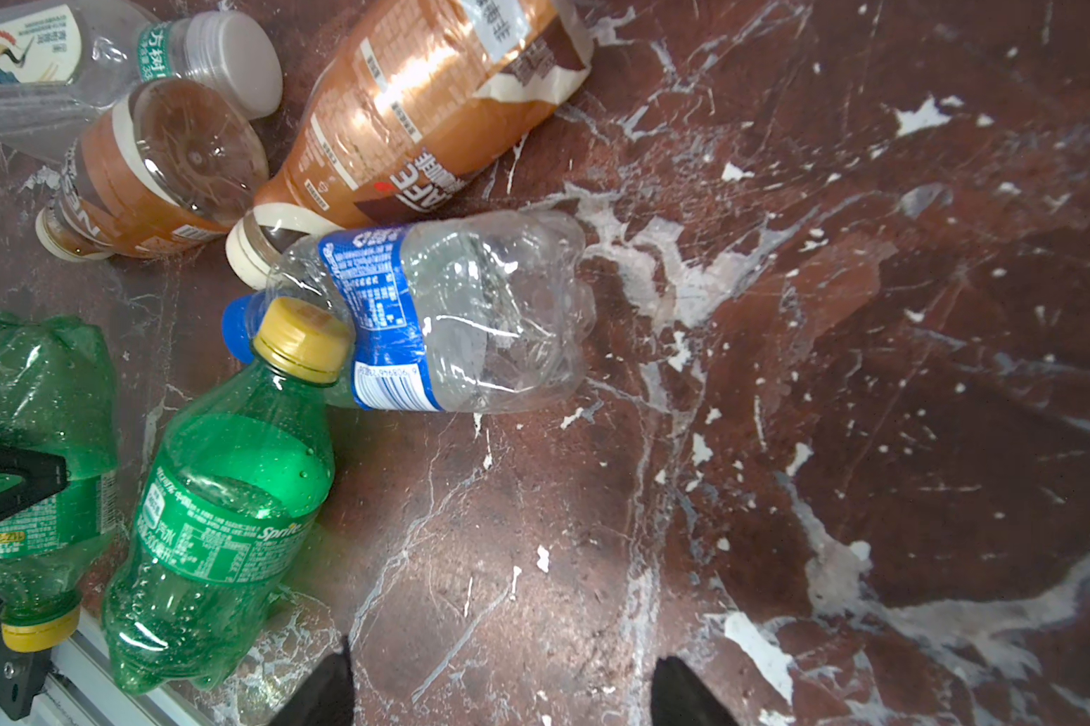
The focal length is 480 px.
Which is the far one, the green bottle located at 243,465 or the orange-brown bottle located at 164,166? the orange-brown bottle
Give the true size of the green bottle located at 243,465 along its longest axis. 16cm
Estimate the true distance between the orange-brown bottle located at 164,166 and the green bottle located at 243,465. 12cm
